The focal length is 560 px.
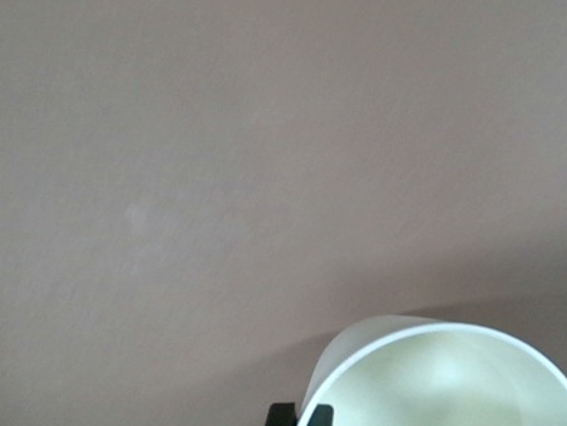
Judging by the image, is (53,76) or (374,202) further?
(53,76)

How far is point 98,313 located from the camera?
250 mm

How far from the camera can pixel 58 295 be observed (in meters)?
0.254

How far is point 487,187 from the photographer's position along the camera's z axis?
0.760ft

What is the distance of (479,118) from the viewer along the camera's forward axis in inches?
9.23

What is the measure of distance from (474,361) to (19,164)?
0.212 metres

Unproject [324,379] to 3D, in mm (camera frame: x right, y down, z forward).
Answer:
(11, 43, 143)

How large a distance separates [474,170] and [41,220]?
0.191 m

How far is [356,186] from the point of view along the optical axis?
9.42 inches

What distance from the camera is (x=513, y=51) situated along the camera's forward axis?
0.235m

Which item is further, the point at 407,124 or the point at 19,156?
the point at 19,156

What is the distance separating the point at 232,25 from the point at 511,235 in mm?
151

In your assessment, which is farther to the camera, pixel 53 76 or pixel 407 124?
pixel 53 76

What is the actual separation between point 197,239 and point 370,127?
8.9 cm

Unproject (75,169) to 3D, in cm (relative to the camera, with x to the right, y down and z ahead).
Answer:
(-9.1, -1.9, 25.7)

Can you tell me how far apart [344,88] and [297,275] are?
8.3 cm

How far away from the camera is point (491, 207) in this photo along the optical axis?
0.231 m

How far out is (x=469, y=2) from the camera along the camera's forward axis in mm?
239

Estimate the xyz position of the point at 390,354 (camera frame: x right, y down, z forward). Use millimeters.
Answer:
(41, 54, 206)

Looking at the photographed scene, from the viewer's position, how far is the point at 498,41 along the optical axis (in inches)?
9.28
